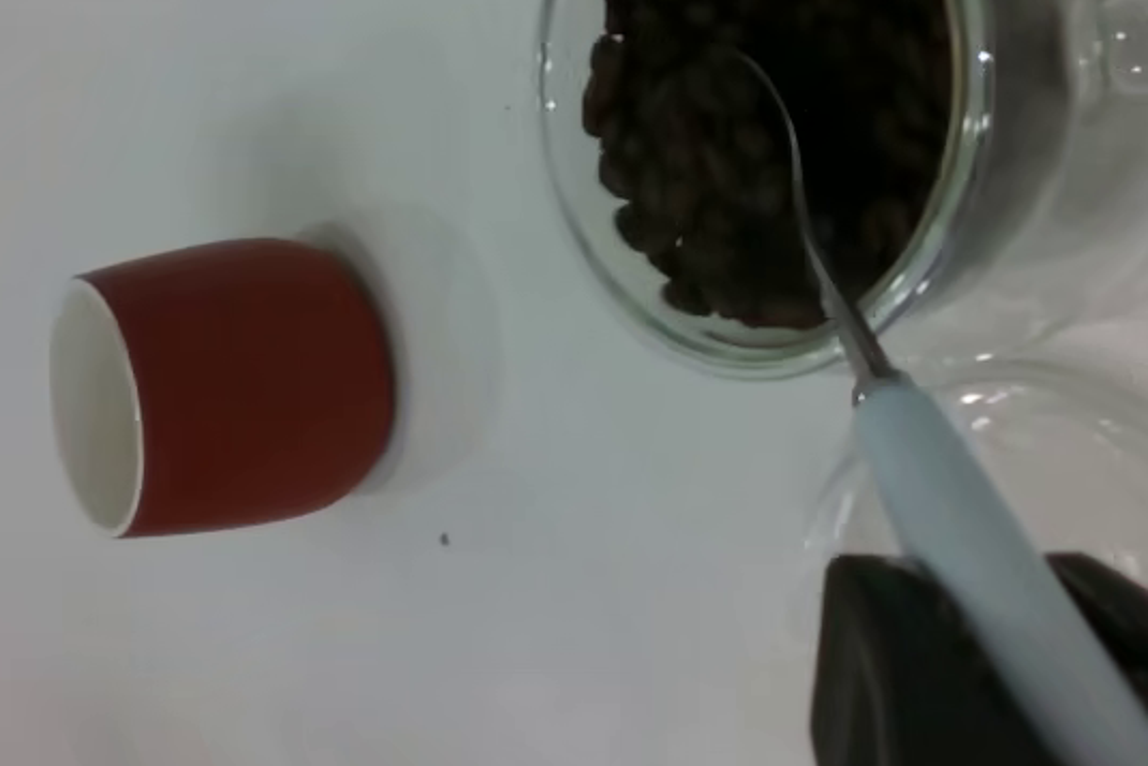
Between the spoon @ x=955, y=524 and the red cup @ x=226, y=380, what's the distance?
[A] 6 inches
[B] 11 inches
[B] 11 inches
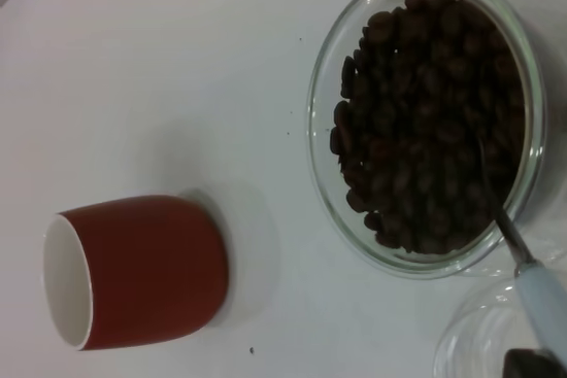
Between the red cup @ x=136, y=271 and the spoon @ x=562, y=328, what's the distance?
[A] 5 inches
[B] 11 inches
[B] 11 inches
